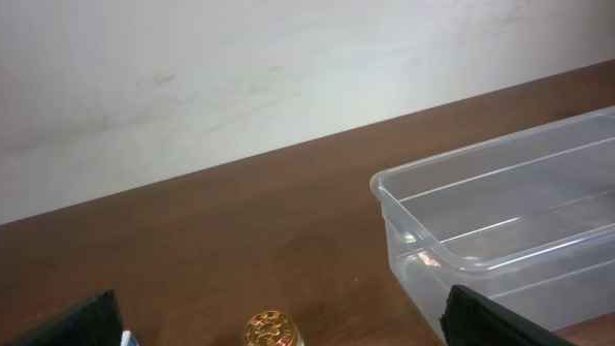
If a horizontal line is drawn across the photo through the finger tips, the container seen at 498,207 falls above it.
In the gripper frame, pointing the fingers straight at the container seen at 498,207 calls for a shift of 0.22 m to the right and 0.10 m down.
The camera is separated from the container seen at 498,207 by 0.34 m.
